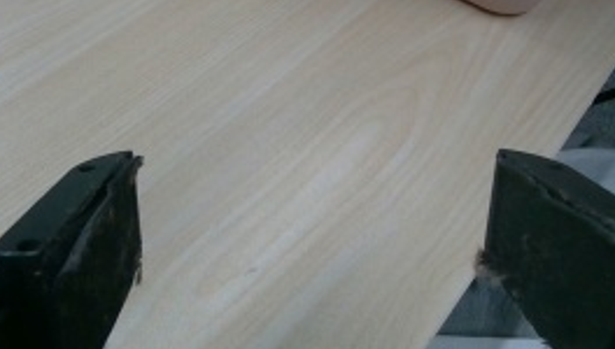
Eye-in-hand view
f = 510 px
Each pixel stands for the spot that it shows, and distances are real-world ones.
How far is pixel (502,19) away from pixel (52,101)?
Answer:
The 3D distance between pixel (502,19) and pixel (52,101) comes to 21.7 cm.
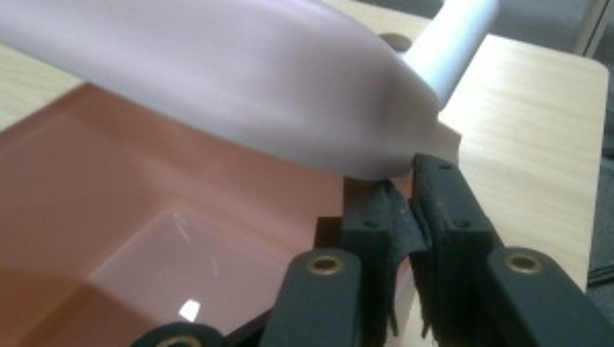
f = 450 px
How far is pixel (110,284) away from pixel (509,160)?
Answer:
The 3D distance between pixel (110,284) and pixel (509,160) comes to 33.2 cm.
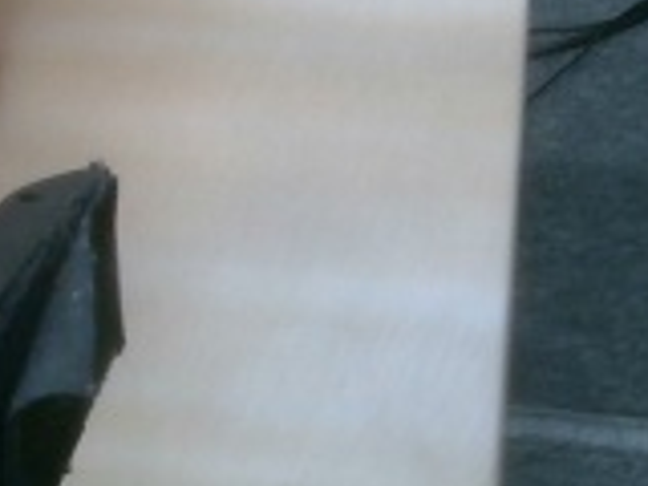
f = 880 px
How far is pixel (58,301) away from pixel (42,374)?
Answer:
The 3D distance between pixel (58,301) and pixel (42,374) comes to 0.7 cm.
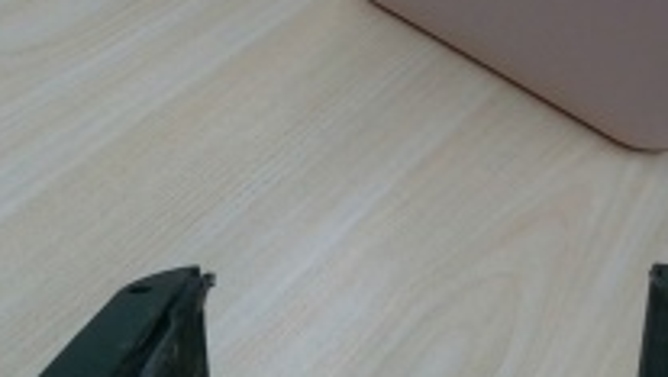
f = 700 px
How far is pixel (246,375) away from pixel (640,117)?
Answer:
The 3D distance between pixel (246,375) and pixel (640,117) comes to 14.9 cm.
